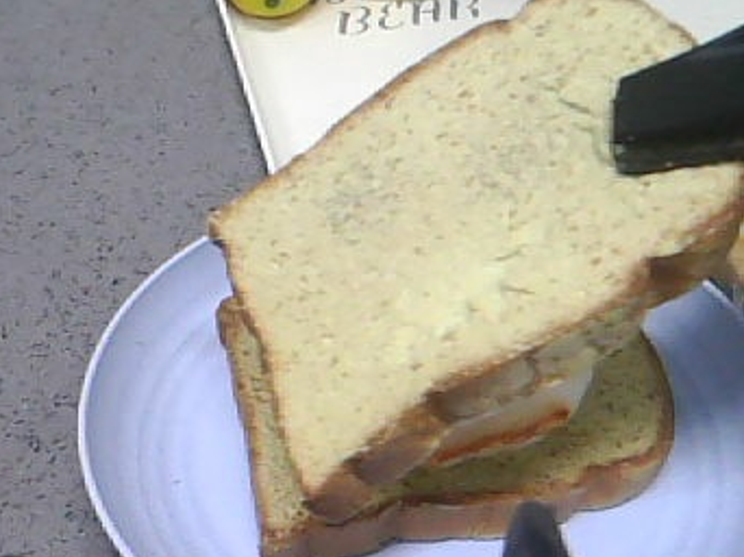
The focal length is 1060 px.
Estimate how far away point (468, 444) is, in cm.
32.7
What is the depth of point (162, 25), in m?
0.597
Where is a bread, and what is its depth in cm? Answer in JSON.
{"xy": [444, 264], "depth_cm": 29.3}
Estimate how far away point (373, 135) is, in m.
0.322
